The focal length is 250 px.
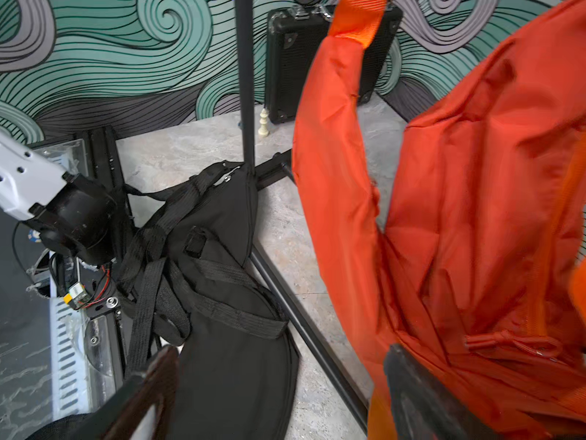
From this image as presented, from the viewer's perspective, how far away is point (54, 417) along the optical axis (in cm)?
27.8

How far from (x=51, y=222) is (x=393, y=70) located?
0.828m

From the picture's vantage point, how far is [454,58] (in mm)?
591

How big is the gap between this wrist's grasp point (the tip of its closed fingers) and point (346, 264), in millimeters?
115

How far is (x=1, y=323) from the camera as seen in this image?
316 mm

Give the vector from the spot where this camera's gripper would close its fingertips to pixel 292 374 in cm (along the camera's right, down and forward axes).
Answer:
(0.5, 15.3, 25.3)

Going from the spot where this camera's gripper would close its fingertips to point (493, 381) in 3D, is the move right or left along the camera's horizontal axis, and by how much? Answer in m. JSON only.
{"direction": "right", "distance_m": 0.158}

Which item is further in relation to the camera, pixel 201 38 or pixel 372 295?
pixel 201 38

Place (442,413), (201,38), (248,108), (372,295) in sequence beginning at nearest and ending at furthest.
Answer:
(442,413) < (372,295) < (248,108) < (201,38)

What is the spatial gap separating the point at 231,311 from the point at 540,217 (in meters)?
0.352

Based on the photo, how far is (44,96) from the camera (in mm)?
438

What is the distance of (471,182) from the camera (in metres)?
0.225

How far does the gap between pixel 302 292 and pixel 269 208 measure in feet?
0.554

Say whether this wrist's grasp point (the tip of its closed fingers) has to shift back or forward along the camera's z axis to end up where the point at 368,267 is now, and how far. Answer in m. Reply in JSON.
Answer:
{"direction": "forward", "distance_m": 0.093}

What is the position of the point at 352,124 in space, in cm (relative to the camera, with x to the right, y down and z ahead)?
(4.6, -6.9, 19.4)

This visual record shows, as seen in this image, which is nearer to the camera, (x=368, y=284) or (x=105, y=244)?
(x=368, y=284)

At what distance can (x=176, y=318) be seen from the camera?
1.159 feet

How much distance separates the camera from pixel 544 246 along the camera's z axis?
0.215 meters

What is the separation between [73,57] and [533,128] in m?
0.655

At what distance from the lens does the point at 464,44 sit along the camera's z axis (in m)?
0.566

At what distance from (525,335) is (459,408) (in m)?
0.214

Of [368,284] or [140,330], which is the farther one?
[140,330]

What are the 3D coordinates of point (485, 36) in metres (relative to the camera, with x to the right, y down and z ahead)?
(0.395, -0.352, 0.533)

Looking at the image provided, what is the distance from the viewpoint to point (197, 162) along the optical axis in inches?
21.00

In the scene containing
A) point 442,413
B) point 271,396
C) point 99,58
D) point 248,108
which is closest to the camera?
point 442,413

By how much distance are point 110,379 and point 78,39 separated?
0.525 meters

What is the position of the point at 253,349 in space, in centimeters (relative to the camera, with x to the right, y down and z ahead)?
(-5.8, 17.6, 35.7)
